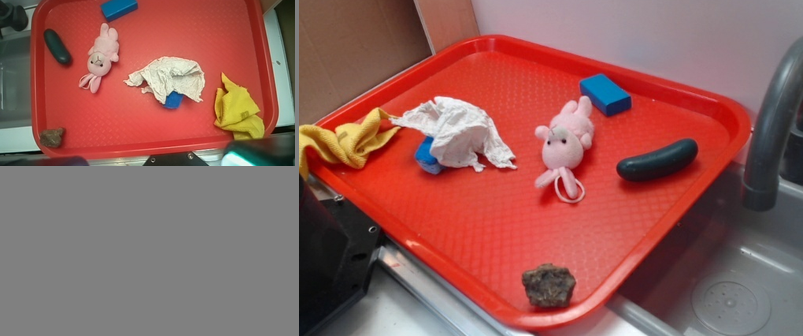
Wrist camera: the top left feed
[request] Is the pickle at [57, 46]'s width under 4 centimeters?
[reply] Yes.
